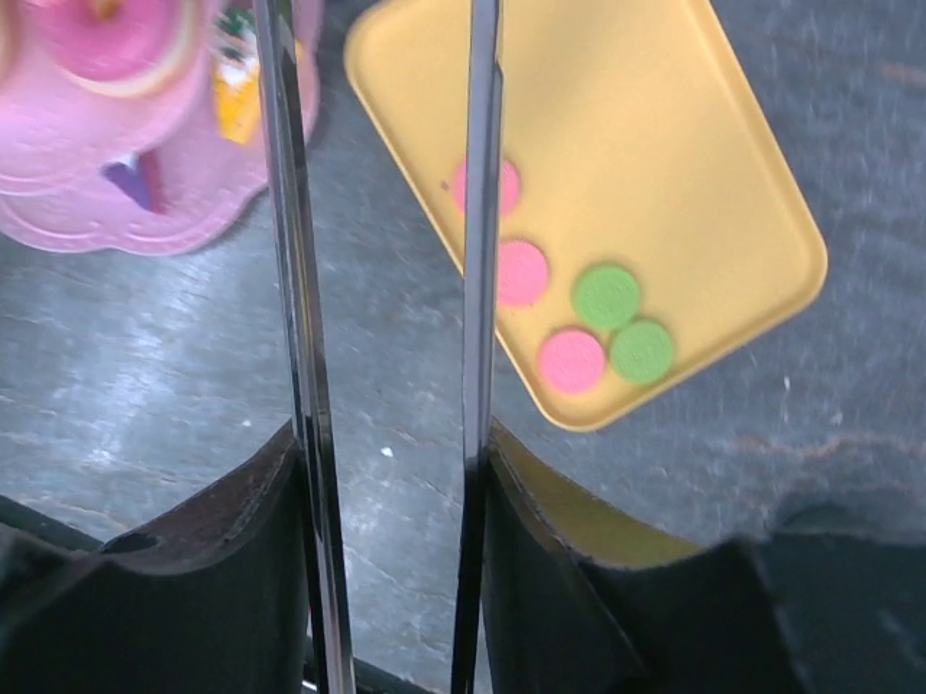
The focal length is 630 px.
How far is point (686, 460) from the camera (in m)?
0.446
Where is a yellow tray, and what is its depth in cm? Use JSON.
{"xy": [659, 187], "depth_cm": 41.4}
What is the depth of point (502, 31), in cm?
39.3
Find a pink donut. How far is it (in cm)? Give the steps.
Position in the image: (109, 49)
Opposite edges: (44, 41), (174, 41)
Size in the image = 174 − 44 = 130 px
Actual size ≈ 5.4 cm
Depth = focal length × actual size / size in the image = 630 × 5.4 / 130 = 26.2 cm
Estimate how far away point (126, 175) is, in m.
0.367
